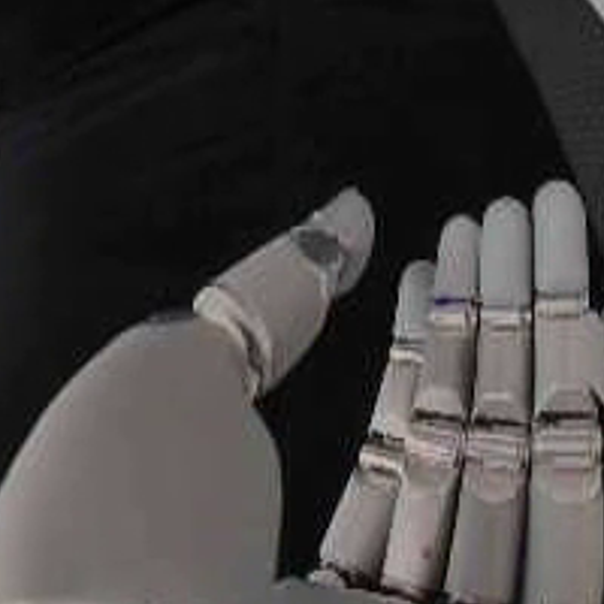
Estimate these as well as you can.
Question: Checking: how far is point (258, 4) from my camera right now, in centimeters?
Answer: 110.9 cm

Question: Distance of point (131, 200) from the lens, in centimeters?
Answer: 96.5 cm

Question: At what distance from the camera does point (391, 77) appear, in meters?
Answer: 0.862 m

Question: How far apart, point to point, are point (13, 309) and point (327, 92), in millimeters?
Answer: 930 mm

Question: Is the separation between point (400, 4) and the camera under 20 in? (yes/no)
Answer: No

